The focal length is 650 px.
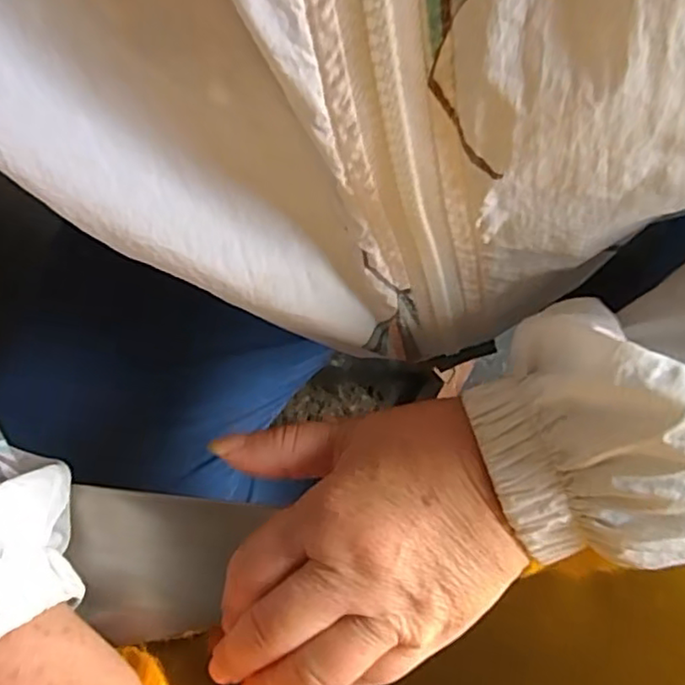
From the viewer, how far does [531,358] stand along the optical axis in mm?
215

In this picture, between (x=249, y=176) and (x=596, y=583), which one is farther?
(x=596, y=583)

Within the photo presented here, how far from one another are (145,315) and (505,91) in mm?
247

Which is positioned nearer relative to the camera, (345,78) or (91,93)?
(345,78)

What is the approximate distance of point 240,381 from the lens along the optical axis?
0.373 metres

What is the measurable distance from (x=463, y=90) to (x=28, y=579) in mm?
190

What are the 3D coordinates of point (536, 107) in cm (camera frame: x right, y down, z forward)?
(4.4, -5.1, 14.8)

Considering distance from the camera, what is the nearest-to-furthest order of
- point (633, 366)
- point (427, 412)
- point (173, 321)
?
point (633, 366) < point (427, 412) < point (173, 321)

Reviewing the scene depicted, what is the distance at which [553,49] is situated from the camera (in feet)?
0.458

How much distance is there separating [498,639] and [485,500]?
73mm

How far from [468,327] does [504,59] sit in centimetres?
12.0

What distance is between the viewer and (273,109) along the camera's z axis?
0.175 meters

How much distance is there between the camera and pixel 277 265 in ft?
0.710

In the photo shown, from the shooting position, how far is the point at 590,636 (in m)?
0.229

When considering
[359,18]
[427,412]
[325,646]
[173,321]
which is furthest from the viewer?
[173,321]

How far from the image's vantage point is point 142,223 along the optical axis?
7.51 inches

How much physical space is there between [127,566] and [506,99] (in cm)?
24.0

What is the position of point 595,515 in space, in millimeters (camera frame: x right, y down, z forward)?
(79, 54, 192)

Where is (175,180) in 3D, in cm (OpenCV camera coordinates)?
(-4.7, -4.5, 19.5)

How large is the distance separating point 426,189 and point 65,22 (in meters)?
0.095

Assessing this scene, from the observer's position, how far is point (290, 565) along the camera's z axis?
0.201m

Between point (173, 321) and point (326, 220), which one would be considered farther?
point (173, 321)

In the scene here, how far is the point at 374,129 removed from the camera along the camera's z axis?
6.44 inches
